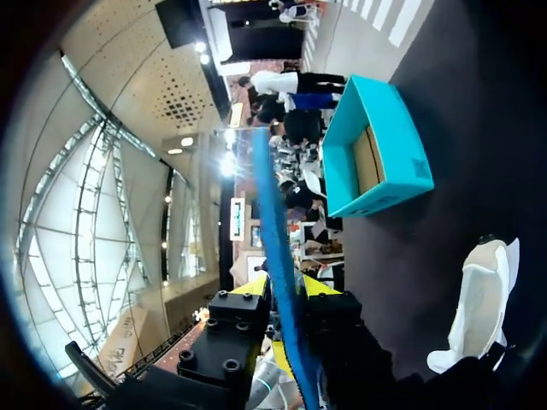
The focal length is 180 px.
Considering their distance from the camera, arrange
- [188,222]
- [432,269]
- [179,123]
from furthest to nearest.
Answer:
[188,222] > [179,123] > [432,269]

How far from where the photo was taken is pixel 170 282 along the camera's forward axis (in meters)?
4.967

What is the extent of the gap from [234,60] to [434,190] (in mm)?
7329

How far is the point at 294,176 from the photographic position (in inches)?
203.21

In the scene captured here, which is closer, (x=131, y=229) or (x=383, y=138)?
(x=383, y=138)

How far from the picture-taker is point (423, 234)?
32.0cm

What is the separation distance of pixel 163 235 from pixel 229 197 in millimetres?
2919

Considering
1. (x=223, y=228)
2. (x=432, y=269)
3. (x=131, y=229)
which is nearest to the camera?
(x=432, y=269)

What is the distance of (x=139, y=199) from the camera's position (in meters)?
4.223

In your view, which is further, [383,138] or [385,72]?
[385,72]

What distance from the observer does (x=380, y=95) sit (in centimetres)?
32.1

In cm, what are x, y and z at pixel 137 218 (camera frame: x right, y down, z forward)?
(-449.1, 24.4, 408.0)

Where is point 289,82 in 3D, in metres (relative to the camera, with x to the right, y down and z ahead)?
(0.048, -1.680, 1.936)

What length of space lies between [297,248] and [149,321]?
197.93 inches

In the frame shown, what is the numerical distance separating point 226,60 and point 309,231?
6.648 metres

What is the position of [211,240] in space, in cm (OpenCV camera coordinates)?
(-305.1, 124.7, 691.3)

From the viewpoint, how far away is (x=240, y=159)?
619.8cm

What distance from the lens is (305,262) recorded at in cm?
257.2

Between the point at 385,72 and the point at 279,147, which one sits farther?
the point at 279,147

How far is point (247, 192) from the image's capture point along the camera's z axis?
261.58 inches

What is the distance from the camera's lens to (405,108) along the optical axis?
320 millimetres

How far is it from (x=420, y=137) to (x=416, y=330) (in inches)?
18.08

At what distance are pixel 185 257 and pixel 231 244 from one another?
1931 millimetres
